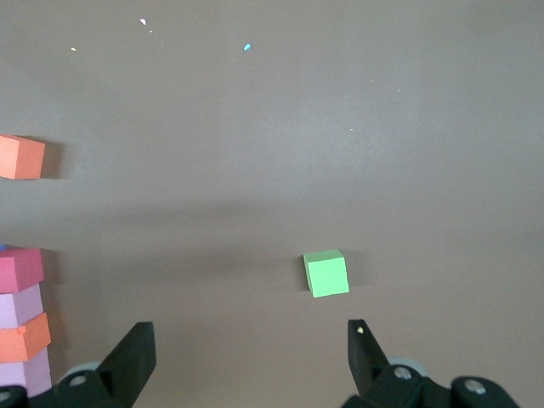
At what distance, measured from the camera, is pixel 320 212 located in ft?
1.898

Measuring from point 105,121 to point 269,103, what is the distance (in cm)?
28.1

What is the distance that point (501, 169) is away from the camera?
0.571 metres

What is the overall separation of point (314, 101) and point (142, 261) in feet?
1.354

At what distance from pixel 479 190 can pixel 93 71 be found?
2.292ft

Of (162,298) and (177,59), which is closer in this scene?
(177,59)

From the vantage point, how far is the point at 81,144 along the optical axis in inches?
22.21

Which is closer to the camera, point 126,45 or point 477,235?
point 126,45

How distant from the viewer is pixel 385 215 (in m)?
0.579

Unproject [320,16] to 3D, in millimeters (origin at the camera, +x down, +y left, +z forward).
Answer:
(-314, -78, 543)

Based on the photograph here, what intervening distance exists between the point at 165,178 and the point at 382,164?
1.242 ft

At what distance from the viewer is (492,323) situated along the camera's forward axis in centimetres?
60.1

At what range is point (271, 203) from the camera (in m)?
0.577

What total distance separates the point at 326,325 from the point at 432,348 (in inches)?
7.97

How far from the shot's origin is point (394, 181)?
57.3 cm

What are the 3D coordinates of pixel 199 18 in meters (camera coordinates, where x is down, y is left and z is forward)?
(-0.312, 0.124, 0.543)

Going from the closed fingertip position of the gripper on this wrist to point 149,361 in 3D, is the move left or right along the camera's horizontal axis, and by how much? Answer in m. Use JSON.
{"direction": "left", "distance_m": 0.044}

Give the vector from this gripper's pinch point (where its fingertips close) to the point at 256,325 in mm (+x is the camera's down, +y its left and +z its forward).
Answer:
(159, 22, 436)

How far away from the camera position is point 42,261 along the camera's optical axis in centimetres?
58.6

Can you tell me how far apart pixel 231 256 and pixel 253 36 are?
378 millimetres

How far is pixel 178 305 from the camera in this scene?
0.596 metres

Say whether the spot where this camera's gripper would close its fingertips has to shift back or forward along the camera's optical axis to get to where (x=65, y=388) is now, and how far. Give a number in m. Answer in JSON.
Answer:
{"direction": "back", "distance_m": 0.065}

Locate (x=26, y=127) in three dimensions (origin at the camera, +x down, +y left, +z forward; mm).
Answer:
(-135, 426, 561)

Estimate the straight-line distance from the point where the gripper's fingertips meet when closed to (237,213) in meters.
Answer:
0.420
